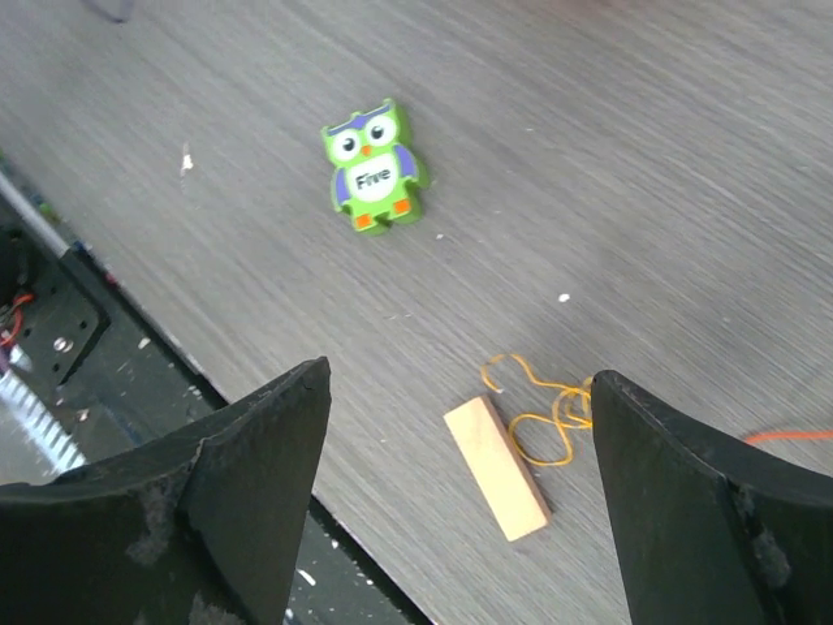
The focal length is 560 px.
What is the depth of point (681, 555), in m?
0.09
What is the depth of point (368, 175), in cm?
32.4
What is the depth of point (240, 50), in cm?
37.8
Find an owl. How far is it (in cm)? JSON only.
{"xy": [372, 167], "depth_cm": 32.3}
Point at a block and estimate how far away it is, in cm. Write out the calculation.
Location: (497, 469)
Edges: (464, 402), (532, 532)
Size in pixels = sqrt((532 - 464)^2 + (532 - 402)^2) = 147 px
True size ≈ 7.5 cm
Depth = focal length * true size / size in pixels = 560 * 7.5 / 147 = 28.6 cm
